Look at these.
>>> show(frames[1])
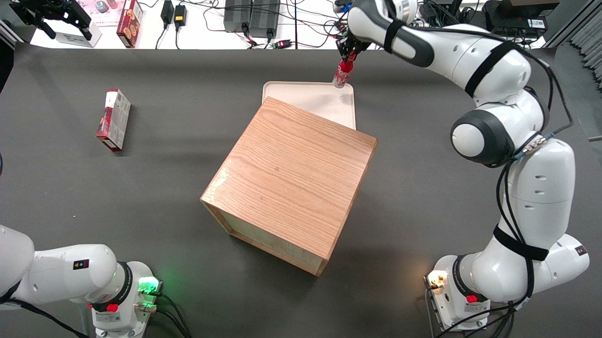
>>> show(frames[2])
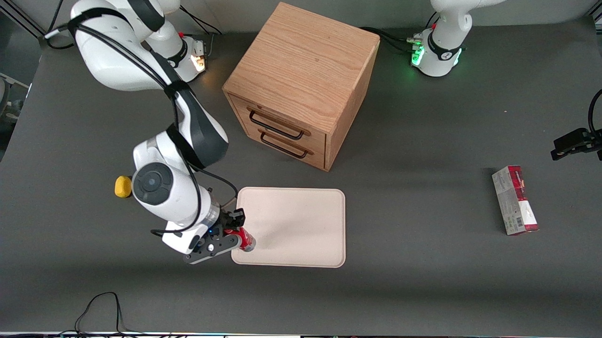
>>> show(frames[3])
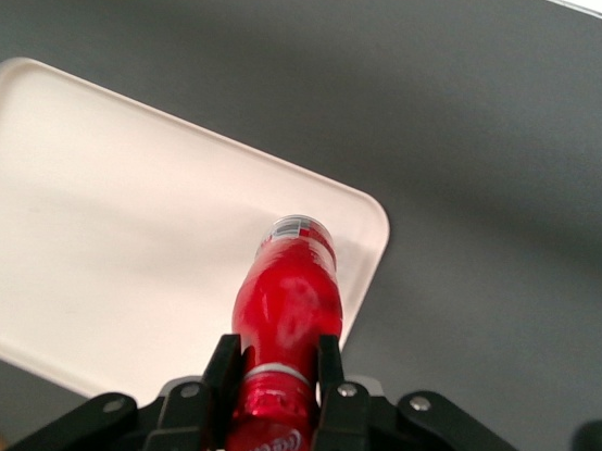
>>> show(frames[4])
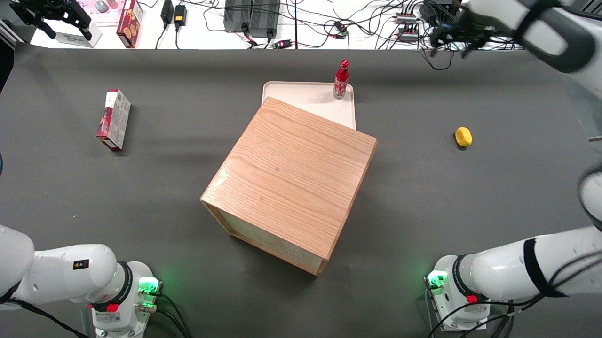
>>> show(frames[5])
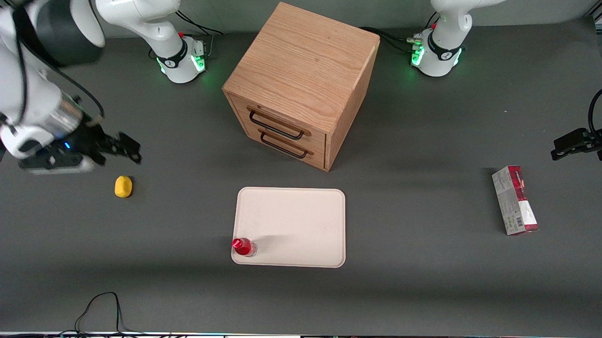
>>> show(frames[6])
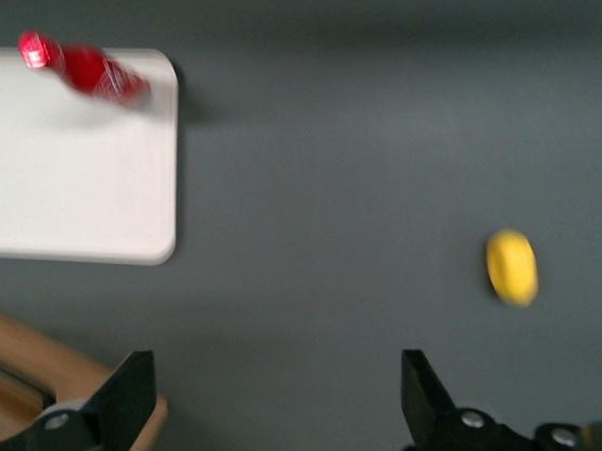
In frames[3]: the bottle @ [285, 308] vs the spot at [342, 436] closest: The spot at [342, 436]
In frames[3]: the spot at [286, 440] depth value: 0.117 metres
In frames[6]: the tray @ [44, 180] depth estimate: 0.560 metres
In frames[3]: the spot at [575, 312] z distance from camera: 0.371 metres
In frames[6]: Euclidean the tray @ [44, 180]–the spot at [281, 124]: 0.329 metres
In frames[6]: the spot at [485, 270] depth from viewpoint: 0.549 metres
